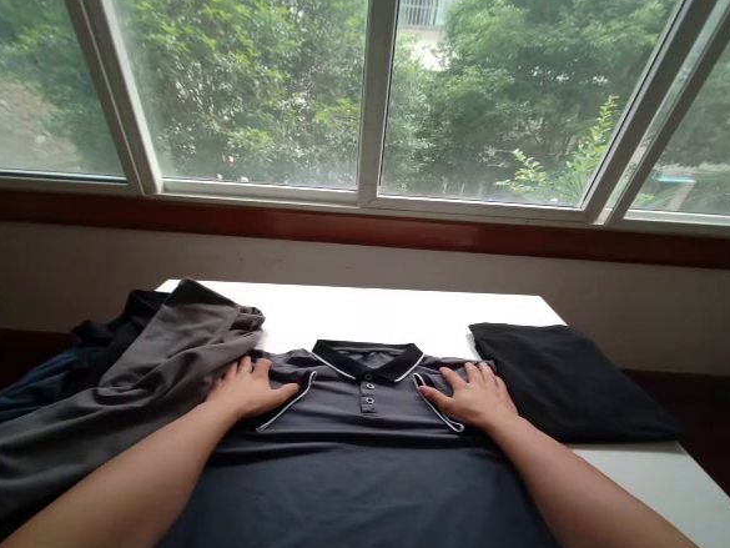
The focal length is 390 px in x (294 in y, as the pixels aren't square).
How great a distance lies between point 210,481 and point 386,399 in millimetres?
264

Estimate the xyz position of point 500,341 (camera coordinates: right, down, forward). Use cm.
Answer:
(24.6, 16.4, 68.6)

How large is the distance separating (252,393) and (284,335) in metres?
0.272

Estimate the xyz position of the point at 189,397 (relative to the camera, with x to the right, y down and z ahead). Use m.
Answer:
(-0.235, 0.219, 0.485)

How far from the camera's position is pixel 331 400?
0.526m

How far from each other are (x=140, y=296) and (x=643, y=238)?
5.452ft

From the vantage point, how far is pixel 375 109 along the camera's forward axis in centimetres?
115.4

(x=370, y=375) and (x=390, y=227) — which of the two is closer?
(x=370, y=375)

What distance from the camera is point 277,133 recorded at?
5.833 metres

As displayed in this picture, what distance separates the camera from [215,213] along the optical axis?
1680 millimetres

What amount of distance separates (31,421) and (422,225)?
1.448 m

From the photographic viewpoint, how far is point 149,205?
1.664m

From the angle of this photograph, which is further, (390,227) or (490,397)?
(390,227)

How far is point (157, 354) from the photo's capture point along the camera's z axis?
58.7 centimetres

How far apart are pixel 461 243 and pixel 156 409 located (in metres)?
1.556

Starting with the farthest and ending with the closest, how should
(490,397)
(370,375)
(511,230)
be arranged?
(511,230)
(370,375)
(490,397)

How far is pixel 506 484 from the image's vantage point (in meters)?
0.387

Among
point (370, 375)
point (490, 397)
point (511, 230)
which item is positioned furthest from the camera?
point (511, 230)

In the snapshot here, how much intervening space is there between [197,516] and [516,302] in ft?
2.444

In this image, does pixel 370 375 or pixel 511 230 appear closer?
pixel 370 375

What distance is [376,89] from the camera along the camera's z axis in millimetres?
1132

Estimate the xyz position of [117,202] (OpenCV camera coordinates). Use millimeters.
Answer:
(-972, -347, 1654)

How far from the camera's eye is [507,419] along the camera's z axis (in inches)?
17.38
